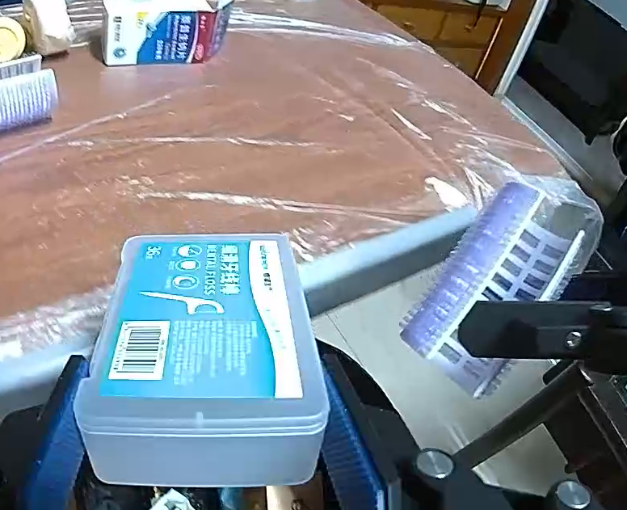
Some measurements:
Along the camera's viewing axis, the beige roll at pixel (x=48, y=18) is 0.280m out.
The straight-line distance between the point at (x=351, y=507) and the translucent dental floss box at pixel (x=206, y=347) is 0.048m.
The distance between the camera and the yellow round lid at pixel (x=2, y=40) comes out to 0.278m.
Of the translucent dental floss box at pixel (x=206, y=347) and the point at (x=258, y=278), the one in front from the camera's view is the translucent dental floss box at pixel (x=206, y=347).
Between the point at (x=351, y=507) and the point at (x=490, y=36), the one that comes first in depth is the point at (x=351, y=507).
